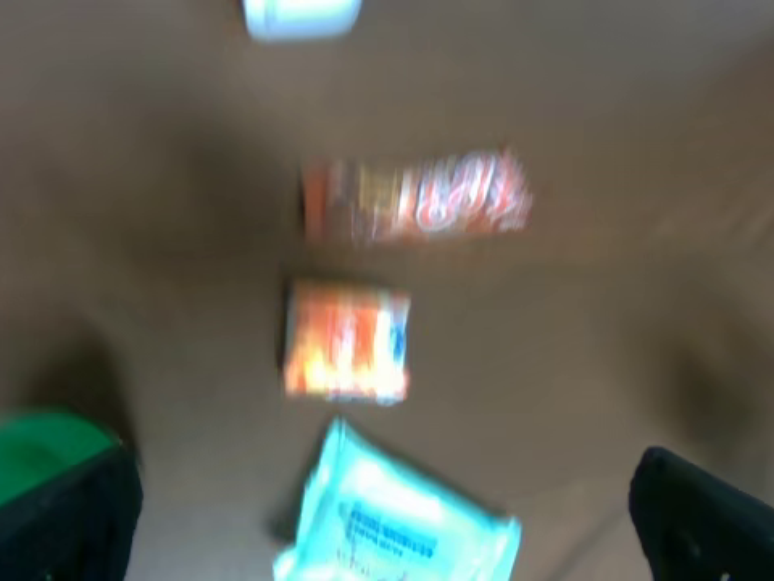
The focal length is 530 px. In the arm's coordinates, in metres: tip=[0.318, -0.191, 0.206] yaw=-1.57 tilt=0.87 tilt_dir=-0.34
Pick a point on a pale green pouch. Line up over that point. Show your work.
Pale green pouch: pixel (389, 530)
Where the gripper would land: (235, 478)
Error right in the picture ~ 0.077 m
Error up in the picture ~ -0.025 m
Picture right, in the arm's axes = (cos(yaw), sin(yaw)) = (cos(-1.57), sin(-1.57)) = (0.001, -1.000)
Picture up, in the arm's axes = (-sin(yaw), cos(yaw)) = (1.000, 0.001)
Move = error right * picture right + error up * picture up = 0.077 * (0.001, -1.000) + (-0.025) * (1.000, 0.001) = (-0.025, -0.077) m
Goal = tip + move = (0.318, -0.191) + (-0.025, -0.077) = (0.293, -0.268) m
Length of the move = sqrt((-0.025)**2 + (-0.077)**2) = 0.081 m
Lined up to begin with (within 0.02 m)? 0.081 >= 0.02, so no
